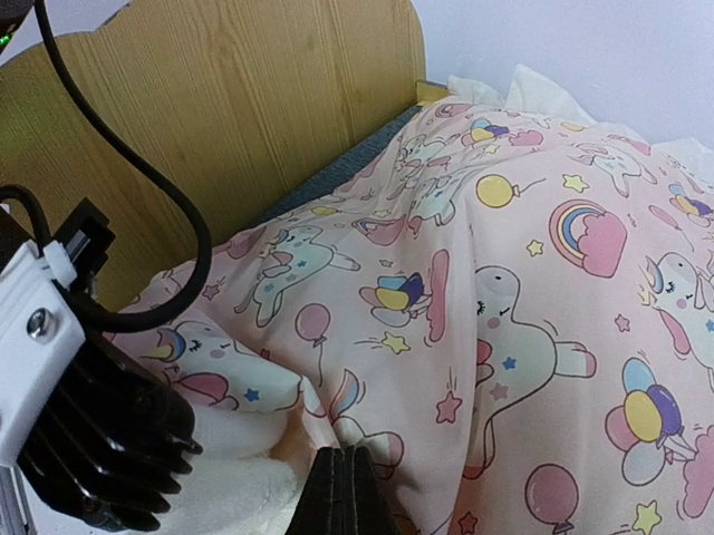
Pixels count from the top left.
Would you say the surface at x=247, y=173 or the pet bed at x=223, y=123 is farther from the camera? My answer is the surface at x=247, y=173.
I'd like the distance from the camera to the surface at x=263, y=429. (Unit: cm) Somewhere near 9.1 centimeters.
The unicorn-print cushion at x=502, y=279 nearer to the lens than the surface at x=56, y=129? yep
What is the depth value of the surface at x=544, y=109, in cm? It's roughly 28.0 centimeters from the lens.
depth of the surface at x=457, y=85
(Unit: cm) Its depth is about 31.0 centimeters.
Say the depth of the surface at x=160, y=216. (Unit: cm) Its depth is about 22.4 centimeters.
